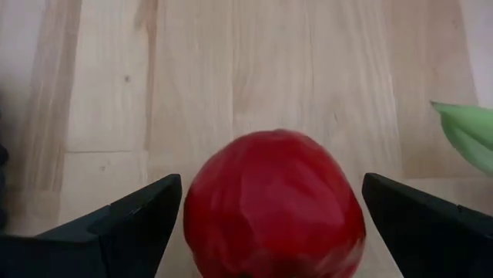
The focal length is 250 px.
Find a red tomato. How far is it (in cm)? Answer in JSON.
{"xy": [274, 223], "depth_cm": 7.5}
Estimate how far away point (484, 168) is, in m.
0.104
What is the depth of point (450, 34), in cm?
14.9
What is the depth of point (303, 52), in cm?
14.7
